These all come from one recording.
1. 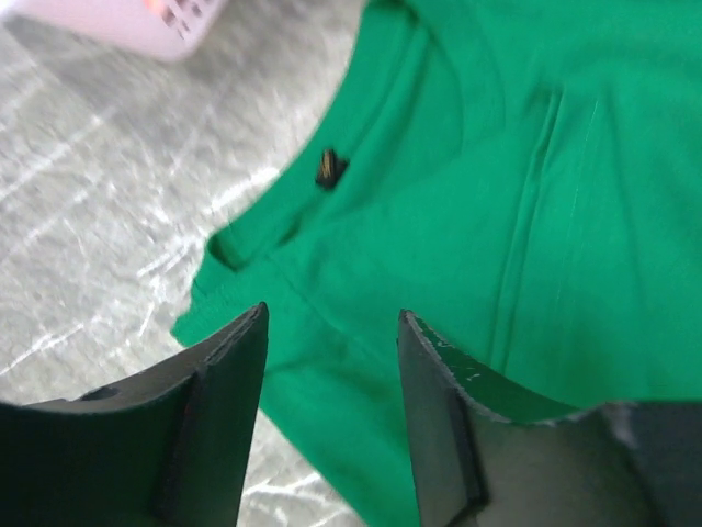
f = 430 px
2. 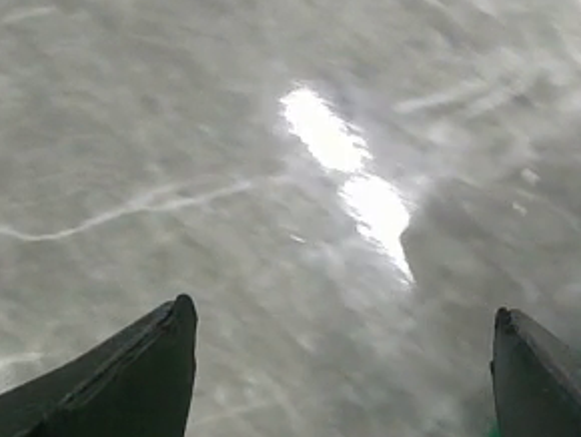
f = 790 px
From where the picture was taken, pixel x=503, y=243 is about 0.204m away.
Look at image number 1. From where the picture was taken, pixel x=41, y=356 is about 0.260m away.
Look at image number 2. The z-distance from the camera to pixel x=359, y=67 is 0.216m.
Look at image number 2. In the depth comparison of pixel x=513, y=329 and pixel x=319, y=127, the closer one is pixel x=513, y=329.
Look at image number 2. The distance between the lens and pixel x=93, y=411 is 0.100m.
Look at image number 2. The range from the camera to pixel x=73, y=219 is 0.259m.
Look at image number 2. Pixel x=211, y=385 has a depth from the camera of 0.245m.
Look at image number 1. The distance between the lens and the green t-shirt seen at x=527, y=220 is 0.182m.
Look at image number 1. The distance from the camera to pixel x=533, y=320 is 0.177m.
